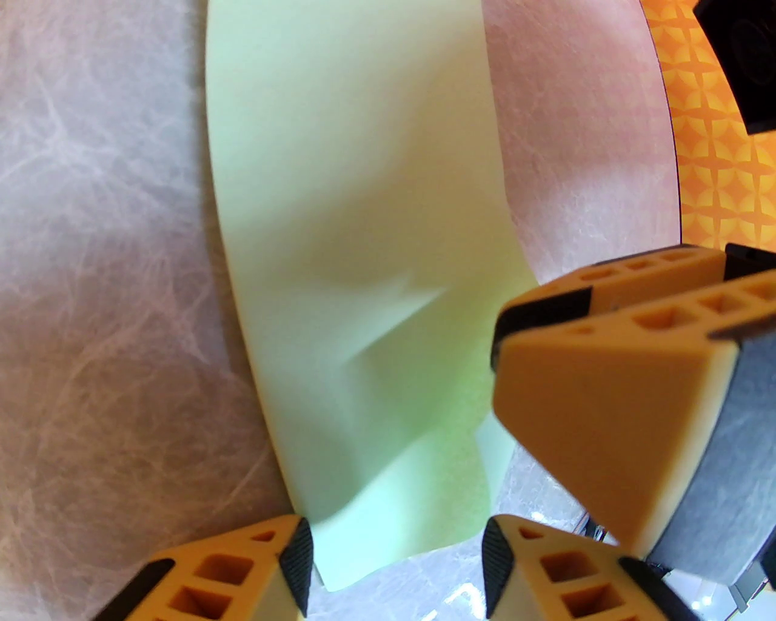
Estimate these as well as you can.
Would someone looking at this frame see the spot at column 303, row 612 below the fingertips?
yes

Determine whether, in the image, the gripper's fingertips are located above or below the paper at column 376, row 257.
below

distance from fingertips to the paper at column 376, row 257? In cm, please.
6.2 cm

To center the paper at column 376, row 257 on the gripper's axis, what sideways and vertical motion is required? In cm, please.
0.5 cm to the right and 5.3 cm up

